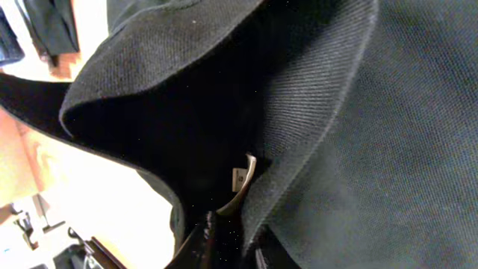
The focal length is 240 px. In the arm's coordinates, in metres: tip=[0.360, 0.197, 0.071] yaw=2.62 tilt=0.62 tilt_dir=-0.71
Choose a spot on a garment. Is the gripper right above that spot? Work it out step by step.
Garment: pixel (225, 90)
Where the gripper would land: (301, 162)
Offset right in the picture ≈ -0.034 m
Offset up in the picture ≈ 0.044 m
Picture right, in the arm's axes = (cos(yaw), sin(yaw)) = (cos(2.62), sin(2.62)) = (-0.867, 0.498)
Picture up, in the arm's axes = (-sin(yaw), cos(yaw)) = (-0.498, -0.867)
Move = offset right × picture right + offset up × picture up = -0.034 × (-0.867, 0.498) + 0.044 × (-0.498, -0.867) = (0.008, -0.055) m
Target = tip + move = (0.360, 0.197) + (0.008, -0.055) = (0.368, 0.142) m
Length of the move = √(0.008² + (-0.055)²) = 0.056 m
Lined up (within 0.02 m)? 0.056 ≥ 0.02, so no
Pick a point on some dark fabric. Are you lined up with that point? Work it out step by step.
Dark fabric: pixel (50, 13)
Where the gripper would land: (301, 162)
Offset right in the picture ≈ -0.326 m
Offset up in the picture ≈ 0.109 m
Picture right, in the arm's axes = (cos(yaw), sin(yaw)) = (cos(2.62), sin(2.62)) = (-0.867, 0.498)
Picture up, in the arm's axes = (-sin(yaw), cos(yaw)) = (-0.498, -0.867)
Move = offset right × picture right + offset up × picture up = -0.326 × (-0.867, 0.498) + 0.109 × (-0.498, -0.867) = (0.228, -0.257) m
Target = tip + move = (0.360, 0.197) + (0.228, -0.257) = (0.588, -0.060) m
Length of the move = √(0.228² + (-0.257)²) = 0.344 m
Lined up (within 0.02 m)? 0.344 ≥ 0.02, so no
